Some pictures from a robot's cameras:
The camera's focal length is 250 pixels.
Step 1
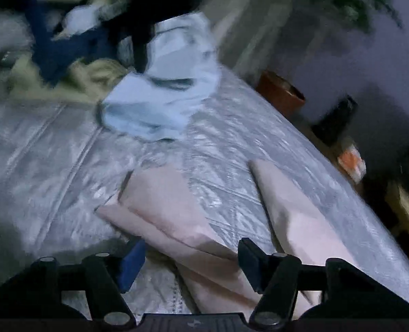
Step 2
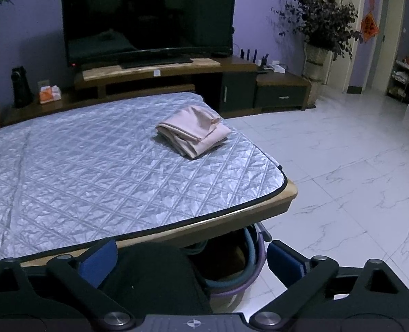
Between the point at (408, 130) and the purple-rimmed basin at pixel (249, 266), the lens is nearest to the purple-rimmed basin at pixel (249, 266).
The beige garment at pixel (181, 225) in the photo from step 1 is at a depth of 0.169 m.
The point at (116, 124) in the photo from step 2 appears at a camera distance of 0.786 m.
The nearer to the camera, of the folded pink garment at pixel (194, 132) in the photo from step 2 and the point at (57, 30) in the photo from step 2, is the folded pink garment at pixel (194, 132) in the photo from step 2.
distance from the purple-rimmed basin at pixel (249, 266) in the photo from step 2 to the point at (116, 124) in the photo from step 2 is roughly 0.606 m
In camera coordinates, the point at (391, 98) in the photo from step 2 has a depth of 3.310 m.
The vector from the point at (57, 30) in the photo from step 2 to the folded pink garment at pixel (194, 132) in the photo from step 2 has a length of 1.390 m.
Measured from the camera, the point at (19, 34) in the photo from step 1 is 0.289 m away.
